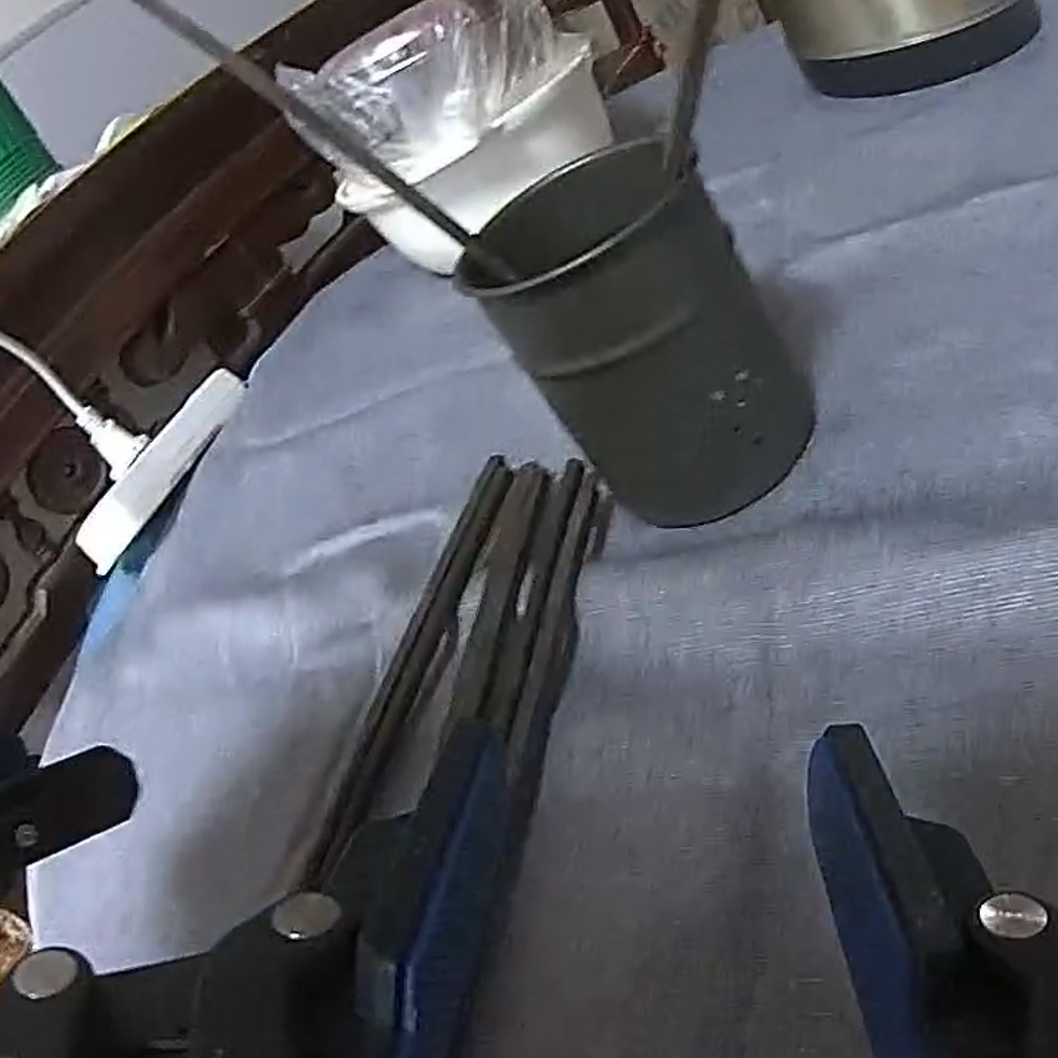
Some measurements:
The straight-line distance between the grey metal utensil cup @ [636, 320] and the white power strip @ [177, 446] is forty centimetres.
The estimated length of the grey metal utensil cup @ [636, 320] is thirteen centimetres.
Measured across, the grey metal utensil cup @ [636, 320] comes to seven centimetres.
